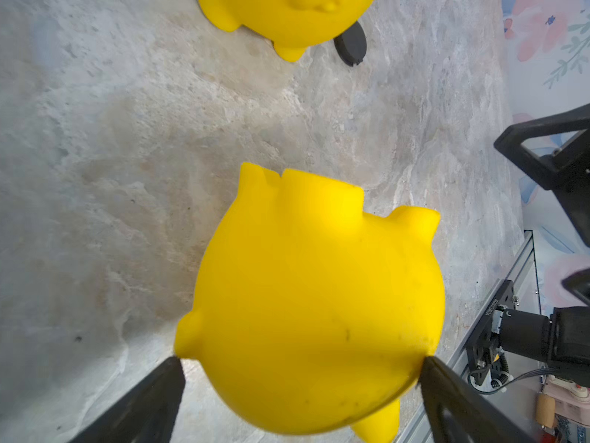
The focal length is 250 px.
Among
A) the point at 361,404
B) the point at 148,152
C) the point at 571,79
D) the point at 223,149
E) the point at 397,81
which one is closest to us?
the point at 361,404

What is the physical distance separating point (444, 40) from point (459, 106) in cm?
8.2

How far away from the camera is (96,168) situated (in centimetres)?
11.6

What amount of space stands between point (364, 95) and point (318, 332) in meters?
0.213

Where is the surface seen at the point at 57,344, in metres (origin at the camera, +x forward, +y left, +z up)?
(0.107, 0.100, -0.049)

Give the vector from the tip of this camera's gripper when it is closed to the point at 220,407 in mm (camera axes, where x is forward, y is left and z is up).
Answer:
(50, 47, -50)

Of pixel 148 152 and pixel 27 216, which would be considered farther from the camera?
pixel 148 152

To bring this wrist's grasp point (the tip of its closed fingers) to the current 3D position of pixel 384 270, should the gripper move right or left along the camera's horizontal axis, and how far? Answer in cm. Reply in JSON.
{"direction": "right", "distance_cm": 2.5}

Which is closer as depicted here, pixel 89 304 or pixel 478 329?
pixel 89 304

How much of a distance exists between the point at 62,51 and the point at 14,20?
0.015 m

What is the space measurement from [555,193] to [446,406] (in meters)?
0.201

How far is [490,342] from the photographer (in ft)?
1.202

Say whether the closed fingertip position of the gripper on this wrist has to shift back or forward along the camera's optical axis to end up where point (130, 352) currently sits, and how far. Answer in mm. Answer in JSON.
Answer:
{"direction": "forward", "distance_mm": 27}

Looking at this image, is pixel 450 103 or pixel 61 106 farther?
pixel 450 103

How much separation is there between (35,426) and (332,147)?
0.703ft

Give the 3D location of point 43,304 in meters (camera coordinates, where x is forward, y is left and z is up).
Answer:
(0.105, 0.104, -0.032)

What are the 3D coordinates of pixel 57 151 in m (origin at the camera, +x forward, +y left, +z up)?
(0.109, 0.101, 0.028)

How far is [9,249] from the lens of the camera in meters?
0.100

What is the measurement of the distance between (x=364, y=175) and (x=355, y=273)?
6.44 inches

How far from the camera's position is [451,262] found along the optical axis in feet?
1.050

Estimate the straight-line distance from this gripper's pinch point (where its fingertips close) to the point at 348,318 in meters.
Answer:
0.036

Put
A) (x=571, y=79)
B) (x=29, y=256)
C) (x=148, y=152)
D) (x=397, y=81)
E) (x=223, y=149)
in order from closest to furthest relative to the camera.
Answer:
(x=29, y=256) < (x=148, y=152) < (x=223, y=149) < (x=397, y=81) < (x=571, y=79)

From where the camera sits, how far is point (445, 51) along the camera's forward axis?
1.041ft

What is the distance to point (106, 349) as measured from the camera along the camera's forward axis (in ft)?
0.380

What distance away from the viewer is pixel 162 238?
130 mm

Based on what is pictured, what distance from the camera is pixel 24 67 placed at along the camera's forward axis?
0.342 ft

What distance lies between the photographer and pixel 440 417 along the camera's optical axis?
0.257ft
